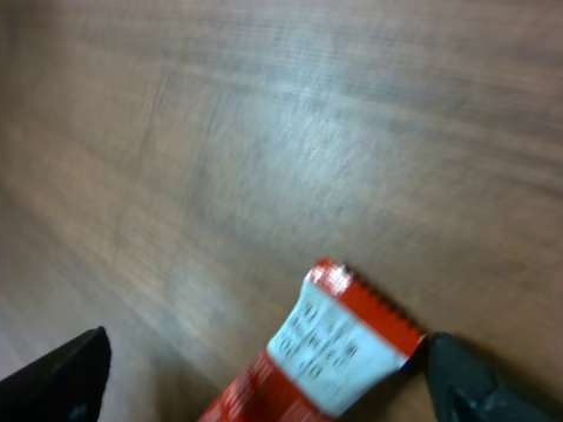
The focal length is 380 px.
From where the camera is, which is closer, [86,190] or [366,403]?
[366,403]

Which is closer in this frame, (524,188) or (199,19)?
(524,188)

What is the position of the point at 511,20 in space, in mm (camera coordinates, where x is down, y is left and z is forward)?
(-46, -56, 93)

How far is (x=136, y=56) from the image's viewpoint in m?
0.172

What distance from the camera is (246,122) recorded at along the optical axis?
5.34 inches

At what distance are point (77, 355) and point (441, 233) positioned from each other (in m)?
0.090

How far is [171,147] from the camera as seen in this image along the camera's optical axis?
6.15 inches

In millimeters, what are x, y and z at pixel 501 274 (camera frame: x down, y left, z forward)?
(15, -53, 93)

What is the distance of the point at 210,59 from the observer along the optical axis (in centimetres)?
14.6

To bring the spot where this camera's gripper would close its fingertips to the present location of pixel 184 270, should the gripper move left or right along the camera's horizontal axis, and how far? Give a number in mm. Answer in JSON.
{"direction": "left", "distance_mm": 35}

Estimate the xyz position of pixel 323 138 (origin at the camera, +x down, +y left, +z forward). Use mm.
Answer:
(-22, -13, 119)

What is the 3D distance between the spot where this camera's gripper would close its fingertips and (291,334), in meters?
0.016

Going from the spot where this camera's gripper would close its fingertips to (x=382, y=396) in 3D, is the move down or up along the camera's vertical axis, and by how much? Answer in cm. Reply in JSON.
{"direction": "down", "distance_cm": 1.7}

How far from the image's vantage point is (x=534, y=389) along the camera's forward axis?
0.088m

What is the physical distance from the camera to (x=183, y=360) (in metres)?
0.148

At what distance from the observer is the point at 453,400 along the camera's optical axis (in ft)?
0.273

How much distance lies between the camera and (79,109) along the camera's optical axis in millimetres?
196

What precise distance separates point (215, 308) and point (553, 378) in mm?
101

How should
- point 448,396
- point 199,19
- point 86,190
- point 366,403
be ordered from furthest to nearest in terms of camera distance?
1. point 86,190
2. point 199,19
3. point 366,403
4. point 448,396

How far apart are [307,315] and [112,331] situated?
11.2 cm

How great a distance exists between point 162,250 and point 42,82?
14.4 cm

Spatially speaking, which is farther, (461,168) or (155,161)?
(155,161)

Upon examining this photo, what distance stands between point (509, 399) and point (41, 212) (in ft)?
0.763

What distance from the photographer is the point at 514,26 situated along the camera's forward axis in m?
0.093

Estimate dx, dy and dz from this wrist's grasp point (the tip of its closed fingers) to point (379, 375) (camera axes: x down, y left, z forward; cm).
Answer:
(0.8, -2.8, 0.4)

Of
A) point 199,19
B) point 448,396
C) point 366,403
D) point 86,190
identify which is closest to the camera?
point 448,396

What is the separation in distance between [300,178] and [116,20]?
5.23 inches
